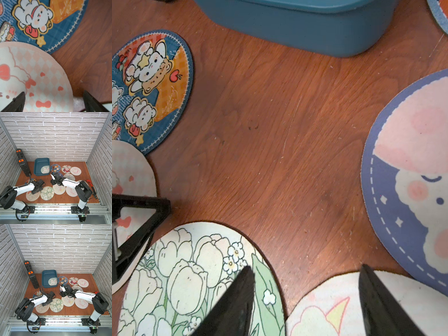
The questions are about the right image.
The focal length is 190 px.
In the end effector frame, the vertical misalignment between the approach axis and the cream coaster at pixel [318, 323] is 3.3 inches down.
Distance from the fingertips to the tulip coaster at pixel [184, 281]: 6.4 inches.
Measured along the approach axis, the fingertips are short of the cream coaster at pixel [318, 323] by 0.9 inches.
